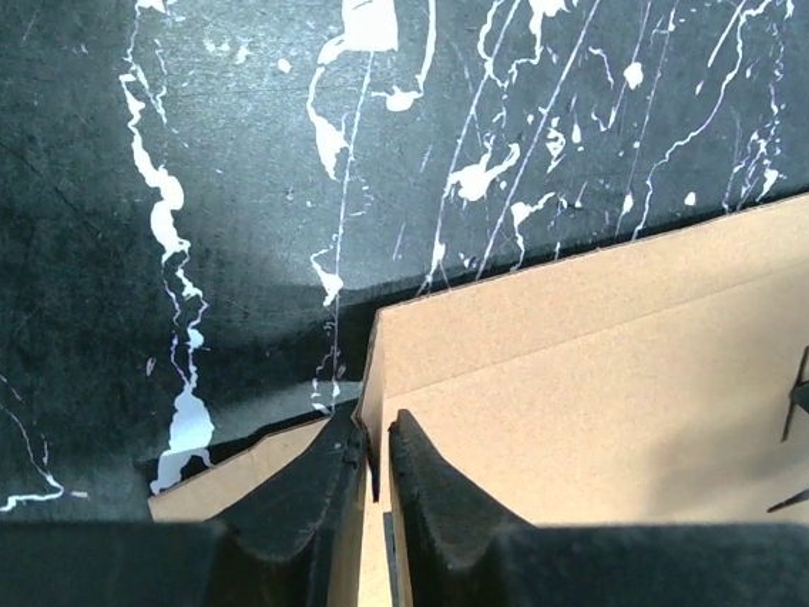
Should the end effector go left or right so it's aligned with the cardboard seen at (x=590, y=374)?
right
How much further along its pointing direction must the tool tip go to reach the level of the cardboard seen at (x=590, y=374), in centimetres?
~4.5 centimeters
